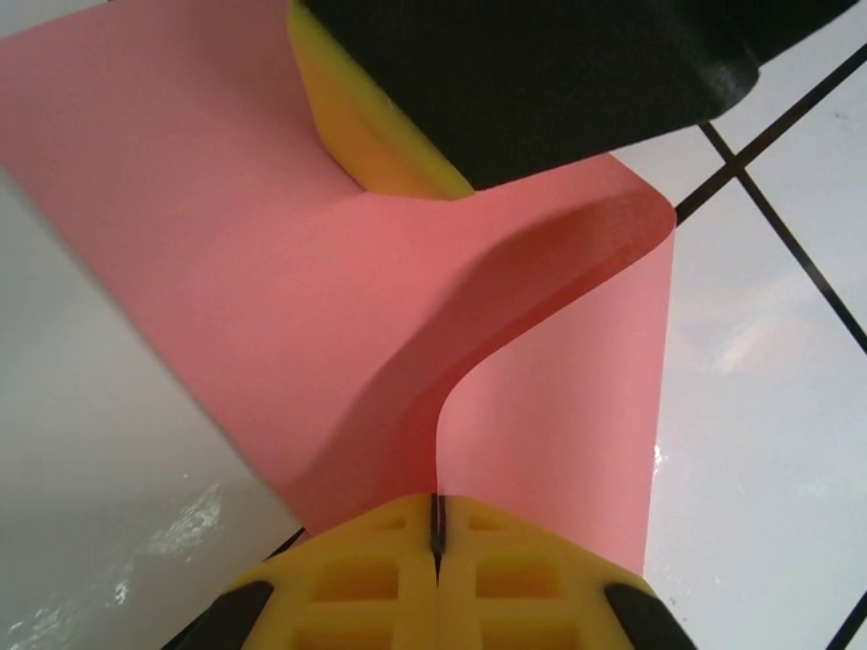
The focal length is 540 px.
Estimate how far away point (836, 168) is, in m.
0.145
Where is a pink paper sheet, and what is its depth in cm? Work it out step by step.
Location: (320, 310)
Endpoints: (65, 239), (664, 307)
Span in pixels = sqrt((664 - 65)^2 + (307 - 239)^2) = 603 px
Real span: about 12.3 cm
Distance = focal length * real span / span in pixels = 540 * 12.3 / 603 = 11.0 cm
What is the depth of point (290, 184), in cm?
10.7
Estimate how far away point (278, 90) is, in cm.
10.9
